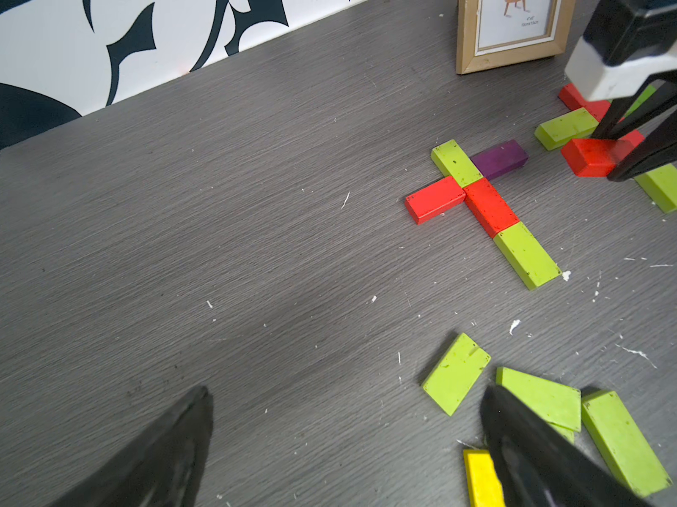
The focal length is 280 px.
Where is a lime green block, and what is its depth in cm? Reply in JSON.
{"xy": [626, 451], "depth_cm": 21.3}
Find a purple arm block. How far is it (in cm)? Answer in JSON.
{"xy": [505, 157], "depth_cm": 32.4}
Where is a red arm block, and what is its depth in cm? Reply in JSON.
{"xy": [593, 157], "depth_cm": 22.2}
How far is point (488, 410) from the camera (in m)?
0.095
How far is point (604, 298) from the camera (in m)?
0.268
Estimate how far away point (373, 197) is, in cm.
33.7
